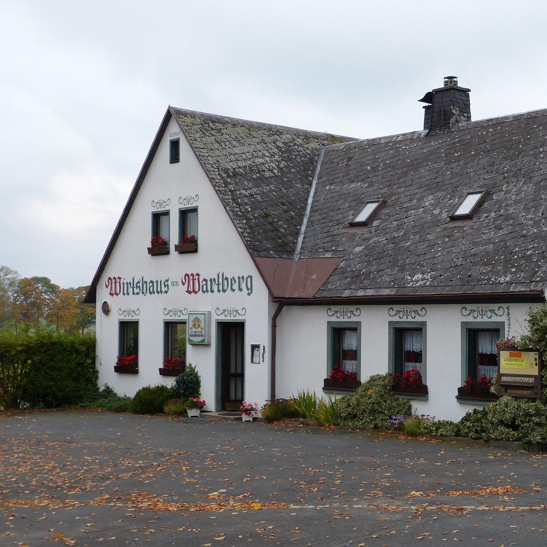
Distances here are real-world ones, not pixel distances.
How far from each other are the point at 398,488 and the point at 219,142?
13908 millimetres

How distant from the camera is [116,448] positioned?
1594 centimetres

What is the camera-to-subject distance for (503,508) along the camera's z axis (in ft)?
32.7

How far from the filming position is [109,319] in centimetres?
2552

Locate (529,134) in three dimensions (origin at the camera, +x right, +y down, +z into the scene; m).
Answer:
(5.97, -3.25, 20.00)

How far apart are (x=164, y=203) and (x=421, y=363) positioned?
9191 millimetres

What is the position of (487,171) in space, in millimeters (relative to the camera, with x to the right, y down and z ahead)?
(4911, -2353, 19703)

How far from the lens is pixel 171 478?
41.4 ft

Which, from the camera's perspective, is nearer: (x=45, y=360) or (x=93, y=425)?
(x=93, y=425)

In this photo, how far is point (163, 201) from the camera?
23.8 metres

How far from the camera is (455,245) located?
18.1 metres

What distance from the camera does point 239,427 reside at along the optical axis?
62.7 ft

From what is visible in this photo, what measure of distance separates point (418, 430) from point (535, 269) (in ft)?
12.8

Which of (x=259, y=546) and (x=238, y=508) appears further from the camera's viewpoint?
(x=238, y=508)

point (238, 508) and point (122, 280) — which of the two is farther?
point (122, 280)

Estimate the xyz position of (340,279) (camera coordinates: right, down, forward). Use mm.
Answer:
(1542, 131, 19656)

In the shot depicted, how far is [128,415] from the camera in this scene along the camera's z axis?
22109 mm

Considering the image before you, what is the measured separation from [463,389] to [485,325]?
1.33m

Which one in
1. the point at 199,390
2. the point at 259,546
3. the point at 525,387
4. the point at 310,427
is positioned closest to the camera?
the point at 259,546

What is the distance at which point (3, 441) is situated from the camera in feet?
57.6

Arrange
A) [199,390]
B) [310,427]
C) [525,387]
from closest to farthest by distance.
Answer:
[525,387]
[310,427]
[199,390]

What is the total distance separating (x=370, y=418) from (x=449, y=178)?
20.3 feet

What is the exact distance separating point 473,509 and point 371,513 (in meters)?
1.18
